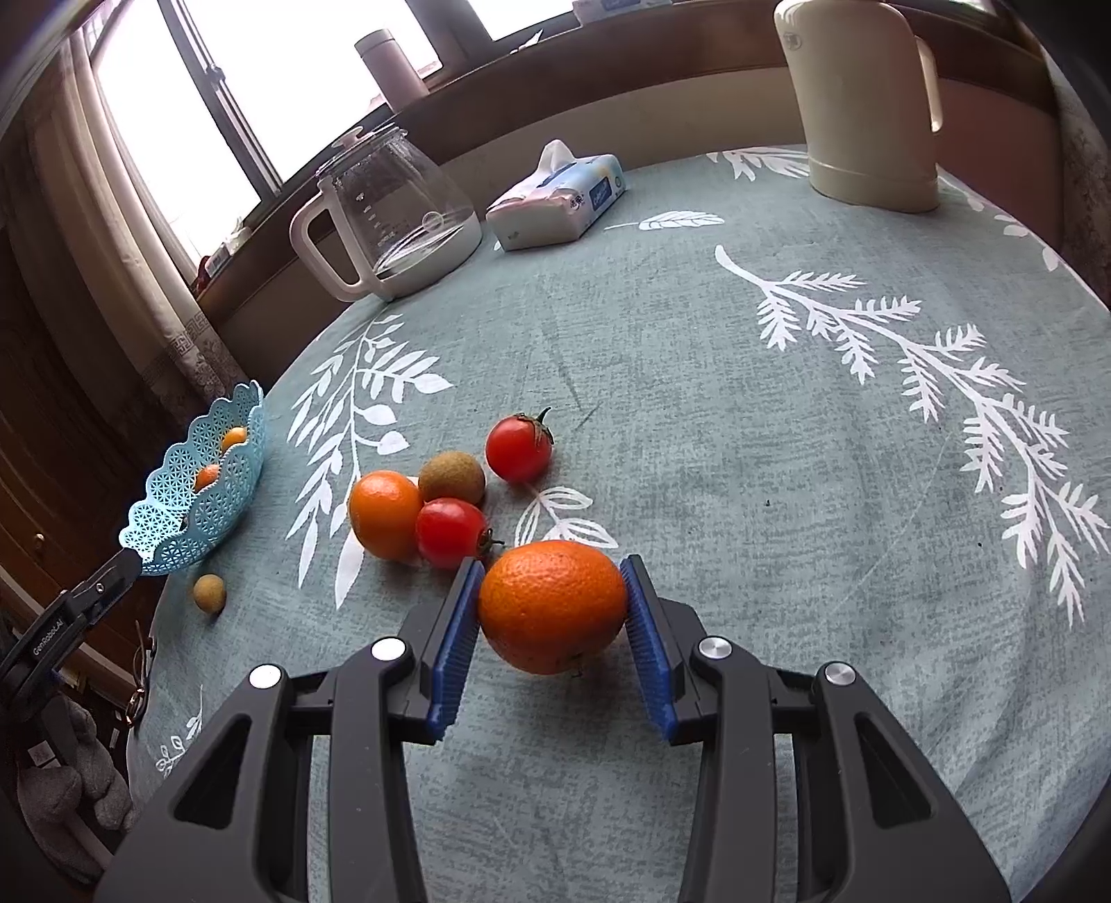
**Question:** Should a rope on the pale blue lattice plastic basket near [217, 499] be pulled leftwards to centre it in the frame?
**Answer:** No

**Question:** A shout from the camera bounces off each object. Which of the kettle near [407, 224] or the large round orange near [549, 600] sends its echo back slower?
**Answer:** The kettle

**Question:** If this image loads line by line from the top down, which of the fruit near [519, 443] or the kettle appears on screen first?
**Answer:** The kettle

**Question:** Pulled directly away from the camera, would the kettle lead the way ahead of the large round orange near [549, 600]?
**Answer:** Yes

